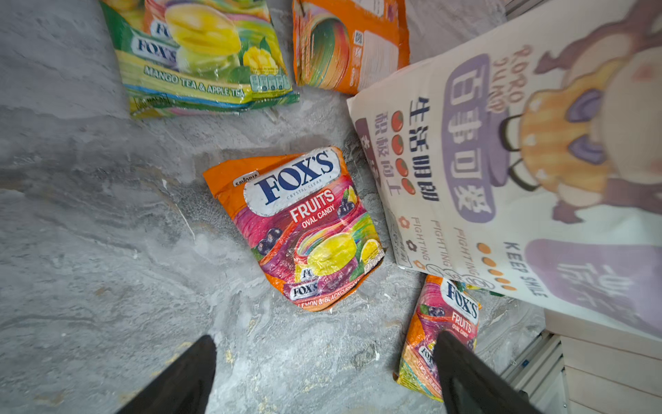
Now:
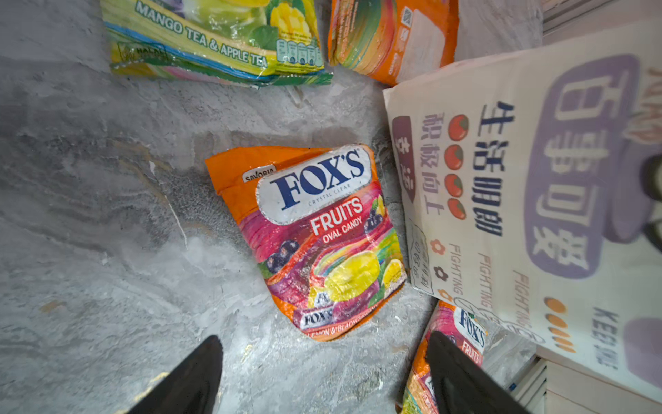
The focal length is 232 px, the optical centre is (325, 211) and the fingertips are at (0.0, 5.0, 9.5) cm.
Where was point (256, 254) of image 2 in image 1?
[249, 241]
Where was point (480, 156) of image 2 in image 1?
[412, 140]
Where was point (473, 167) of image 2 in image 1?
[410, 149]
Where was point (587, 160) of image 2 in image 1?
[471, 130]
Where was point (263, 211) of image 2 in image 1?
[250, 207]
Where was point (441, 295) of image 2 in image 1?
[417, 266]
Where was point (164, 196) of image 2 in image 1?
[175, 204]
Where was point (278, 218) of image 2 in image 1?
[263, 211]
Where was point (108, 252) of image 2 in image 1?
[137, 249]
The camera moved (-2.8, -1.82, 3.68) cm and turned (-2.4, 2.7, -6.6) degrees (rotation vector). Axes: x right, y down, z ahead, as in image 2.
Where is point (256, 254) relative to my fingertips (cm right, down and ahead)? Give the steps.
Same point in image 1: (249, 241)
Lens distortion: small
With the camera's turn undone = (249, 241) rotated by (2.4, -2.7, 6.6) degrees = (235, 222)
Parallax in y = 222 - 254 = -32 px
Pixels from centre = 222 - 211 = 11 px
Depth = (focal length · move down - pixels from centre · move ahead) / parallax = (232 · (-1.82) - 11 · 3.68) / (-32) = (-422.24 - 40.48) / (-32) = -462.72 / (-32) = 14.5 cm
Right of the camera ≈ -4.3 cm
Down from the camera ≈ 2.5 cm
From the fingertips = (right, down, depth) - fingertips = (-4.3, 2.5, 14.5) - (0.0, 5.0, 9.5) = (-4.3, -2.5, 5.0) cm
Between the fingers? no
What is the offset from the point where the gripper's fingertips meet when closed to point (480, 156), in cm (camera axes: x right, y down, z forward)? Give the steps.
Same point in image 1: (412, 140)
Lens distortion: small
With the camera's turn undone = (412, 140) rotated by (2.4, -2.7, 6.6) degrees = (409, 140)
Parallax in x = 409 - 480 = -71 px
Pixels from centre = 409 - 325 = 84 px
Depth = (focal length · move right - pixels from centre · move ahead) / parallax = (232 · (-2.8) - 84 · 3.68) / (-71) = (-649.6 - 309.12) / (-71) = -958.72 / (-71) = 13.5 cm
Right of the camera ≈ 9.0 cm
Down from the camera ≈ -3.0 cm
From the fingertips = (right, down, depth) - fingertips = (9.0, -3.0, 13.5) - (0.0, 5.0, 9.5) = (9.0, -8.0, 4.0) cm
Between the fingers? no
